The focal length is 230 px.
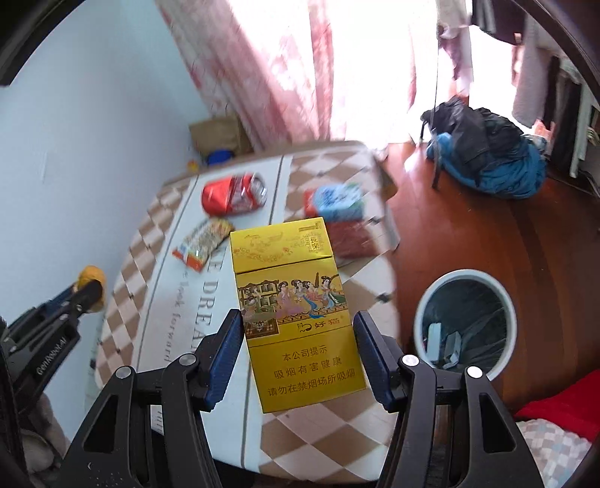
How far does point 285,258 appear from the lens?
0.391 ft

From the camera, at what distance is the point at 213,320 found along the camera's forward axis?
1.038ft

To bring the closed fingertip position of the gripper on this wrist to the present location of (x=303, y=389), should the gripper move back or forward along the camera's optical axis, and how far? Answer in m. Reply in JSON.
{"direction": "back", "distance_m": 0.030}

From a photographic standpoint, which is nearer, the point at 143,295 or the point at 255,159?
the point at 143,295

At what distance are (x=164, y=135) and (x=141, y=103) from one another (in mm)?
218

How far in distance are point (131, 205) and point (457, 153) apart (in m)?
1.335

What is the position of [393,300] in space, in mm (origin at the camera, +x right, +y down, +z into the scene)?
(121, 57, 273)

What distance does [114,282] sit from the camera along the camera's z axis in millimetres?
664

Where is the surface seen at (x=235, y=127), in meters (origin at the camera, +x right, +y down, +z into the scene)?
(-0.318, -0.643, 1.008)

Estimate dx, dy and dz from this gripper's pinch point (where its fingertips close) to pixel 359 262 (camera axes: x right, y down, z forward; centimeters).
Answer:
(8.1, -2.6, 17.6)

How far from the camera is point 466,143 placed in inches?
25.47

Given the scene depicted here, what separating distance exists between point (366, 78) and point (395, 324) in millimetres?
924

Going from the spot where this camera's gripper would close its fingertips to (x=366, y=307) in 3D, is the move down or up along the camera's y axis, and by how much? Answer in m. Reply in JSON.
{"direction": "down", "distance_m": 0.029}

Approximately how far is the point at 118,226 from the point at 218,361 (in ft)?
3.017

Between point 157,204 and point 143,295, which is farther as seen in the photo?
point 157,204

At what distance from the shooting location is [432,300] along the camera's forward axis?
440 mm

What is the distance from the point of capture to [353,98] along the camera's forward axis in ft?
2.626

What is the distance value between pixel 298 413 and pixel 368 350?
0.203 m

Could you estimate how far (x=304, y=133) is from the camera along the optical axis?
0.946 m

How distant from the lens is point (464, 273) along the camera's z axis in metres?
0.407

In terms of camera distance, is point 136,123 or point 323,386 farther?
point 136,123

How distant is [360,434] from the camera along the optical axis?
195 mm

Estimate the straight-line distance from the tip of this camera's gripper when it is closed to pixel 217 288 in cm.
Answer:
24.8

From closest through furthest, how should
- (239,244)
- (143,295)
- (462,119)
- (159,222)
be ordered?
(239,244), (143,295), (159,222), (462,119)

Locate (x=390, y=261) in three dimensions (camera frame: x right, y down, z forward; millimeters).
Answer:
(128, 9, 303)

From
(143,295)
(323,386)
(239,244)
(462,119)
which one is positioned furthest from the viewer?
(462,119)

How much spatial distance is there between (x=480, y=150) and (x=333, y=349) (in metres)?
0.956
